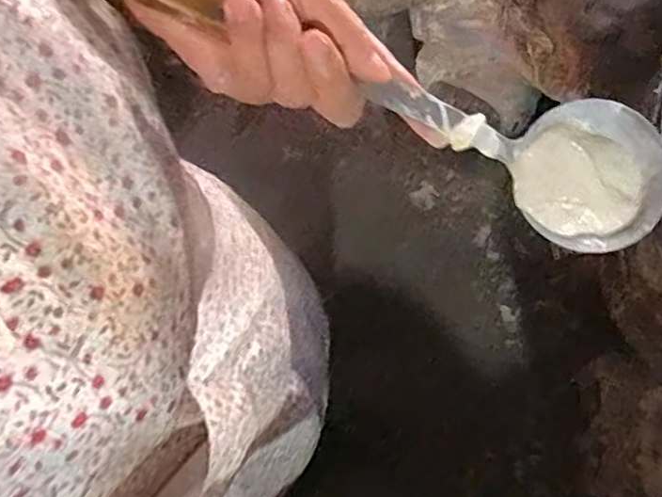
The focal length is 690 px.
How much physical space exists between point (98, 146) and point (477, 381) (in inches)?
48.12

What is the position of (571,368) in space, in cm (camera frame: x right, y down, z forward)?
(47.2, 23.5, 132.0)

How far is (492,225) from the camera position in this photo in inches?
56.78

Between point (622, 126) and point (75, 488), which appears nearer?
point (75, 488)

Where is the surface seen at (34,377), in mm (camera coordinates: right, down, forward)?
(-93, 40, 273)

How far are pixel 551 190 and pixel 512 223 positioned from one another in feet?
3.439

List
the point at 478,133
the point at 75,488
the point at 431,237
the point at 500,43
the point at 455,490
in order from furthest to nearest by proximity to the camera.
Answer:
the point at 431,237 > the point at 455,490 > the point at 500,43 > the point at 478,133 > the point at 75,488

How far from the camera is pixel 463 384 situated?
143.1 cm

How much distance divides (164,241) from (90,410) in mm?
75

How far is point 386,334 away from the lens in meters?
1.527

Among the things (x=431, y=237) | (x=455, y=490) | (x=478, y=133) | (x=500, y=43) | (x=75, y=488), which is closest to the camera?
(x=75, y=488)

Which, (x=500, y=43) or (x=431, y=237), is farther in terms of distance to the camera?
(x=431, y=237)

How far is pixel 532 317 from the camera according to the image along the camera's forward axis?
54.70 inches

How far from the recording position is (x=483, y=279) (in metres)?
1.451

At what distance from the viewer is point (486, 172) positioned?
150.0 cm

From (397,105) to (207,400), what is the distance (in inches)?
8.56

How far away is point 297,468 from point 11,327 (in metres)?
0.636

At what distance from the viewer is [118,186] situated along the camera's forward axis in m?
0.316

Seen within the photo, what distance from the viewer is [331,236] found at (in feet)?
5.251

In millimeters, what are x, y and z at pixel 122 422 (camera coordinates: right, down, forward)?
(-72, 62, 301)

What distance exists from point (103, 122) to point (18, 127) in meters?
0.032

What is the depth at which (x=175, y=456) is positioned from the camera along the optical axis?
0.550 metres

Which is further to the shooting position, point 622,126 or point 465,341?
point 465,341
